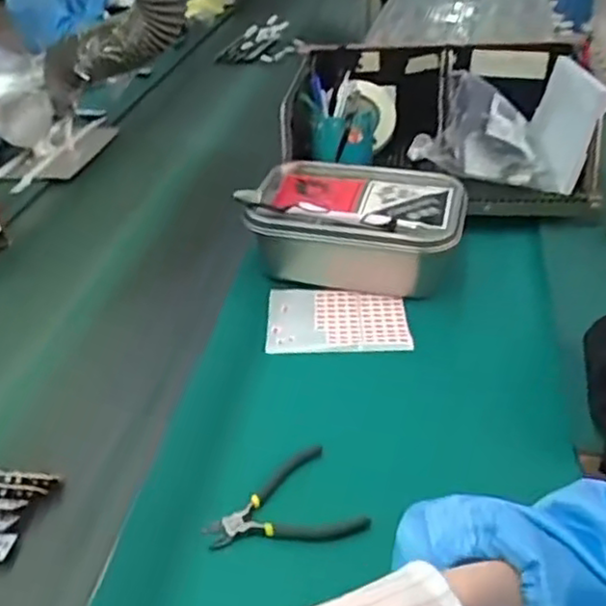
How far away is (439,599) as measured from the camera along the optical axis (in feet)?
1.119

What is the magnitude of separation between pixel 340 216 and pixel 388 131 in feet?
1.078

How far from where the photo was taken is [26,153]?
3.927ft

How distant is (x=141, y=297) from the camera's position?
88.7 centimetres

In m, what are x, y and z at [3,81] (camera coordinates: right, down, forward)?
(-0.492, -0.364, 1.136)

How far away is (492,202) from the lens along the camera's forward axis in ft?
3.110

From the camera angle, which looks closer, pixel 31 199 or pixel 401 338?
pixel 401 338

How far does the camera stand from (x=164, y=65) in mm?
1650

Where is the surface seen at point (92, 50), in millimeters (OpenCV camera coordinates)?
(-337, -405, 1111)

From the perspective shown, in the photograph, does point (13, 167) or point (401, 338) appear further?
point (13, 167)

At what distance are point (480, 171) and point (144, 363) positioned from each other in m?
0.528

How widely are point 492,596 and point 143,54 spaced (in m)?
1.017

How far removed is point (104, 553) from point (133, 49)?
81.6 cm

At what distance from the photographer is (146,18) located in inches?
43.50

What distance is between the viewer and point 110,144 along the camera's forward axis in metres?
1.334

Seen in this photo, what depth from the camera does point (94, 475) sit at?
88.0 centimetres

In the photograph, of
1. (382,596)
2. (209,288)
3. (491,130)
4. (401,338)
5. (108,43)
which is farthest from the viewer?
(108,43)

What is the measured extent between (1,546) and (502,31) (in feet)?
4.679

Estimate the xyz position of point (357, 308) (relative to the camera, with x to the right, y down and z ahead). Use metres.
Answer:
(0.063, 0.007, 0.807)

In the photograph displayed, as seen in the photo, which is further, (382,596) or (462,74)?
(462,74)

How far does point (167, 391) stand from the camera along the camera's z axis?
35.38 inches

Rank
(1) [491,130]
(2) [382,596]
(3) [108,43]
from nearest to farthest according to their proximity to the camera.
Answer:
(2) [382,596] → (1) [491,130] → (3) [108,43]

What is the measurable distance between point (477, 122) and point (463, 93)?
0.153 ft
